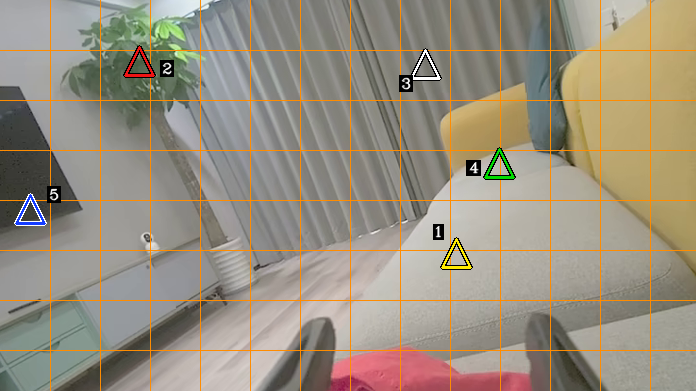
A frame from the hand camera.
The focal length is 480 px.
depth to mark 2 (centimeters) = 344
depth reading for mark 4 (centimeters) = 215
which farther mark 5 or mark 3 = mark 3
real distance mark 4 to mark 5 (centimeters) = 240
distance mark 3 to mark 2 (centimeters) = 191
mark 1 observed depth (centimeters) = 86
